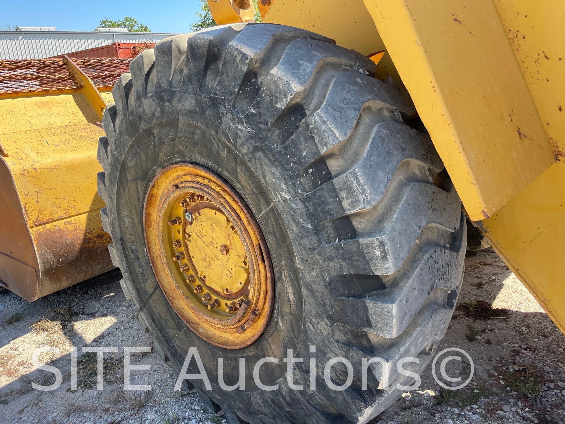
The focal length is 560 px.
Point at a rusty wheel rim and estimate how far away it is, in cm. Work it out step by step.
Pixel: (208, 255)
Edge pixels: (170, 165), (247, 345)
Size in the image = sqrt((247 - 170)^2 + (345 - 165)^2) = 196 px
Actual size ≈ 76.0 cm
Depth = focal length * actual size / size in the image = 560 * 76.0 / 196 = 217.1 cm
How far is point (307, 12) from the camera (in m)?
2.27
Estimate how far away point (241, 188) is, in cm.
192.4
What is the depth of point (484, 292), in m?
3.11
